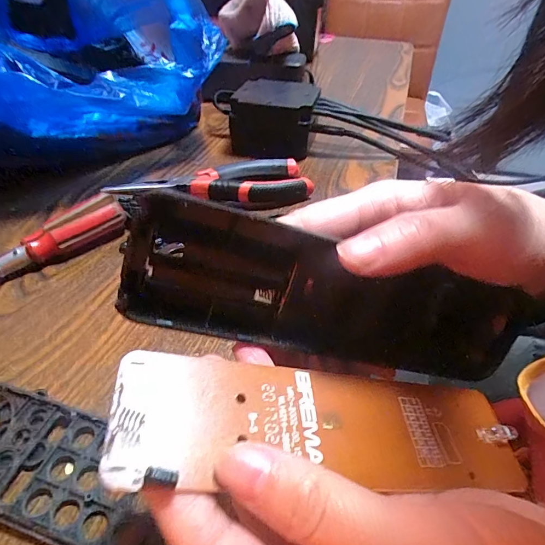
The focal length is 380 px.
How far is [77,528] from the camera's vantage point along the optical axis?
0.444 ft

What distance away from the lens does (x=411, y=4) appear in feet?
3.424

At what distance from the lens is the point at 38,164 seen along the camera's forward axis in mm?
295

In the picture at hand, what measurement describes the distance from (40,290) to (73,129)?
0.149m

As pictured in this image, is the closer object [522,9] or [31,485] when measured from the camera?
[31,485]

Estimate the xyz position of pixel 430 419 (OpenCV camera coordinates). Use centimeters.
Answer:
(5.9, 5.5, 13.9)

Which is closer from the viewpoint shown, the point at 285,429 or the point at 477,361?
the point at 285,429

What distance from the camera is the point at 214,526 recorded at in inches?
3.63

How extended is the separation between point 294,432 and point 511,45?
70.44 inches

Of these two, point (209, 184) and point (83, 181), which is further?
point (83, 181)

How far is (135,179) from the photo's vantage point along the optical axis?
324 millimetres

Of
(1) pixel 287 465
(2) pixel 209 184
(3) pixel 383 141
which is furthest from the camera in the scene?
(3) pixel 383 141

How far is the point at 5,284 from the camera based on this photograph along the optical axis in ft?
0.746

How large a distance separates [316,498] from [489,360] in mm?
116

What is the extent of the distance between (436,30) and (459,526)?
1355 mm

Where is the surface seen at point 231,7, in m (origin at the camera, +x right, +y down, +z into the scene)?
(-0.045, -0.291, 0.414)

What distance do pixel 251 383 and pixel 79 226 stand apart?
18.3cm

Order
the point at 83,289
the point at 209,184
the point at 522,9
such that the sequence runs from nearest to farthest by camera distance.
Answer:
the point at 83,289 → the point at 209,184 → the point at 522,9

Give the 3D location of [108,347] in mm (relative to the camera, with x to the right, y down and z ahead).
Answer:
(-86, 39, 197)

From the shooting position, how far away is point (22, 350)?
19.4cm

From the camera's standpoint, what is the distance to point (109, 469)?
0.090 metres

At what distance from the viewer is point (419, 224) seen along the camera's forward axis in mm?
118

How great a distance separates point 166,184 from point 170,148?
99 millimetres
